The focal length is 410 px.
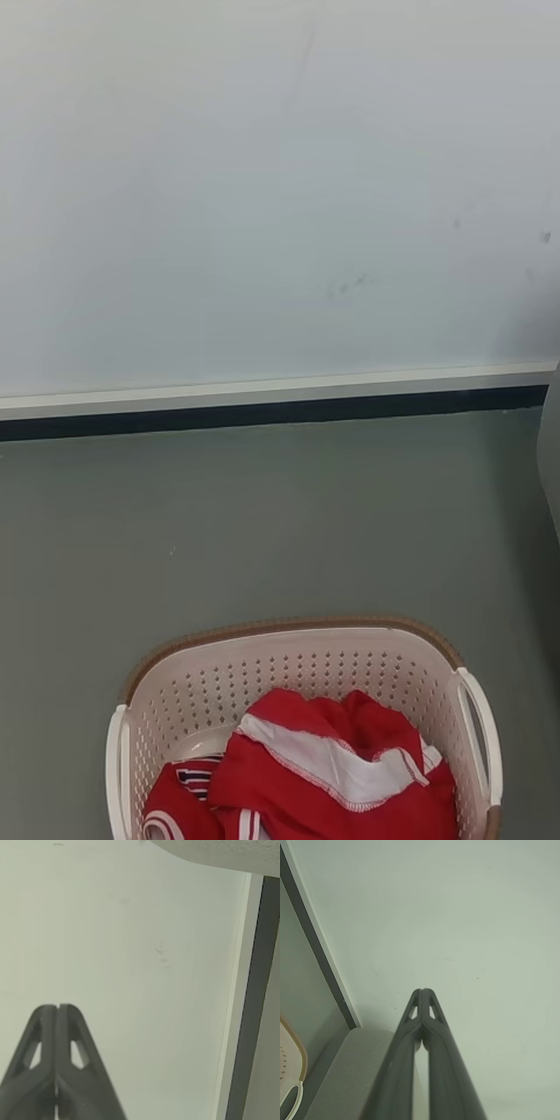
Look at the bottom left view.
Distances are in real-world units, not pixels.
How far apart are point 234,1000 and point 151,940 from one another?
0.660ft

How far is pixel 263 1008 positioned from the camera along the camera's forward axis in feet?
2.617

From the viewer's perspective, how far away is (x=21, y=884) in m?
0.595

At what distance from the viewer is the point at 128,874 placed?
0.637 m

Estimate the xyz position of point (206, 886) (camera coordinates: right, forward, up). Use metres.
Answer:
(0.104, 0.680, 0.151)

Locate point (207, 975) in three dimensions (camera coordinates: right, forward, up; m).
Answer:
(0.116, 0.741, 0.008)

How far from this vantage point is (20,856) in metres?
0.581

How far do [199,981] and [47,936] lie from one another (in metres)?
0.285

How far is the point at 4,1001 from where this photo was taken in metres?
0.653

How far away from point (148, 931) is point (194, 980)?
0.129m

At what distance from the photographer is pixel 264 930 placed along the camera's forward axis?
2.406ft

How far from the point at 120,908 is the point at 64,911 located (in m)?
0.090

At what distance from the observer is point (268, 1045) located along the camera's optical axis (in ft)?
2.601

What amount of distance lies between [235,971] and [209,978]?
0.046 meters

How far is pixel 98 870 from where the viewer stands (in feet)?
2.038

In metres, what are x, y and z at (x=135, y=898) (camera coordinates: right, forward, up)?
(-0.009, 0.655, 0.130)

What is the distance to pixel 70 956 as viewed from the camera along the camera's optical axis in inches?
25.92

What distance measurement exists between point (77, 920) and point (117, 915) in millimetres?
66
